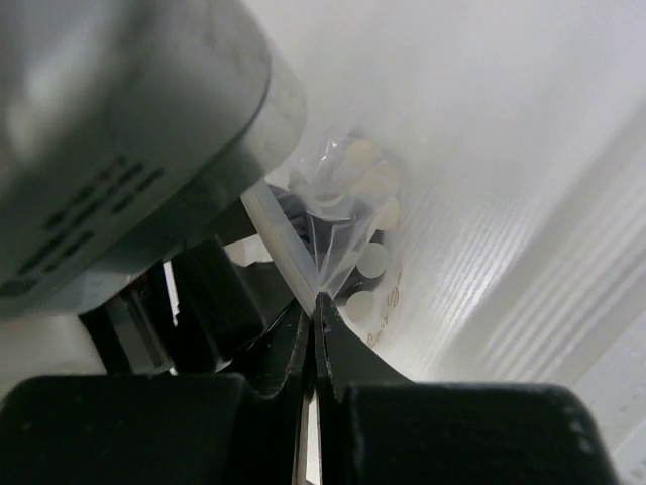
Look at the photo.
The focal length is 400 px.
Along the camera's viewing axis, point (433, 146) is 24 centimetres out.
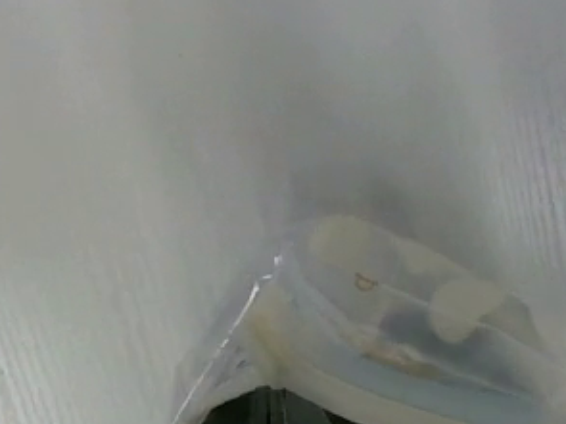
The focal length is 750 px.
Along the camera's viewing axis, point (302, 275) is 24 centimetres out.
